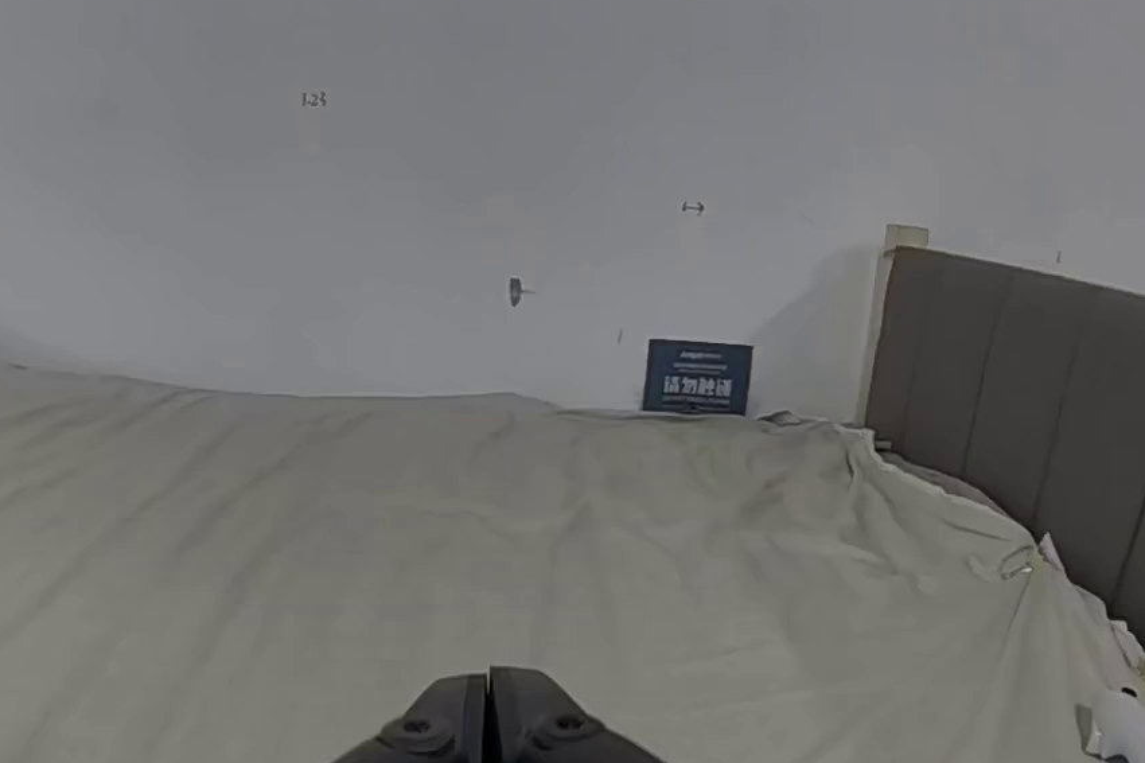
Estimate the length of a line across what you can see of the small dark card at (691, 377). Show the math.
Physical size: about 17.4 cm
Edges: (646, 374), (749, 381)
Size in the image = sqrt((749 - 646)^2 + (381 - 374)^2) = 103 px
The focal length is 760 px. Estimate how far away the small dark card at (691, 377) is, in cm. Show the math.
Depth = focal length * physical size / size in the image = 760 * 17.4 / 103 = 128.4 cm
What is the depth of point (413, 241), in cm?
117.9
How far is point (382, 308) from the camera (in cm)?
120.0
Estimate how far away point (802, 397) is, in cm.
122.9
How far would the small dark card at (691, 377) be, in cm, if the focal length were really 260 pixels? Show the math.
Depth = focal length * physical size / size in the image = 260 * 17.4 / 103 = 43.9 cm
